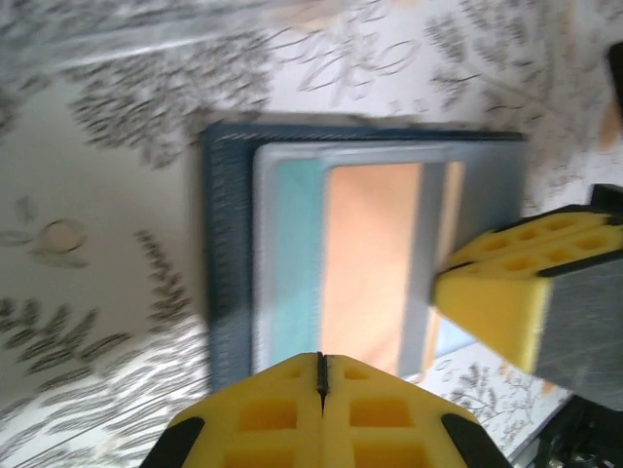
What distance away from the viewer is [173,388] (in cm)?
10.7

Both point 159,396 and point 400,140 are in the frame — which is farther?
point 400,140

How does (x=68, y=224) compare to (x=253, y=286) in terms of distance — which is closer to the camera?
(x=68, y=224)

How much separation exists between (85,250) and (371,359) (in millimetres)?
101

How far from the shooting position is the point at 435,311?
0.511 feet

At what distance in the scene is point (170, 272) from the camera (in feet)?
0.323

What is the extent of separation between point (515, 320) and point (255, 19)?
0.118 meters

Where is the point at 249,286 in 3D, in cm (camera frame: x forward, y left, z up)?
(10.6, 1.8, -1.4)

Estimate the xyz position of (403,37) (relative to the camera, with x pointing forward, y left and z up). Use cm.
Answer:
(12.5, -3.0, 6.6)

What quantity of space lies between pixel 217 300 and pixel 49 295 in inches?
1.53

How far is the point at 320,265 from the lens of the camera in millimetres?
116

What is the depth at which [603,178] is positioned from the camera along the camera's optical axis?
0.888 ft

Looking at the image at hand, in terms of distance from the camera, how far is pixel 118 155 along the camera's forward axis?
3.32 inches

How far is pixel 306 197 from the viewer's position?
0.350 ft

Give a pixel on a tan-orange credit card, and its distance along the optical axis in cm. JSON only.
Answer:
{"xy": [375, 263], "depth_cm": 12.8}

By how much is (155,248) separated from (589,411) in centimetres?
45.8

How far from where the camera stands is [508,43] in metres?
0.162

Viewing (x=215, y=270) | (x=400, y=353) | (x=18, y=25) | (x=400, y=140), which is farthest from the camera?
(x=400, y=353)
